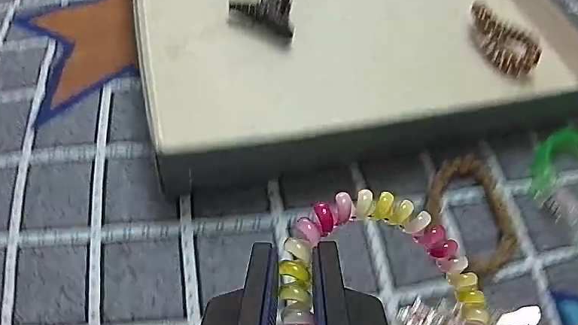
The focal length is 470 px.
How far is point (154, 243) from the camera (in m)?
0.181
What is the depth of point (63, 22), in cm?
25.8
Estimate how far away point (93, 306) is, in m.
0.160
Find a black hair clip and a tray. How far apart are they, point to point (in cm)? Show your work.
Black hair clip: at (268, 11), depth ≈ 25.7 cm
Tray: at (381, 69), depth ≈ 26.2 cm
Difference in the image plane ≈ 7.2 cm
Depth difference = 26.2 − 25.7 = 0.5 cm
Straight-line distance = √(difference in the image plane² + depth difference²) = √(7.2² + 0.5²) = 7.2 cm
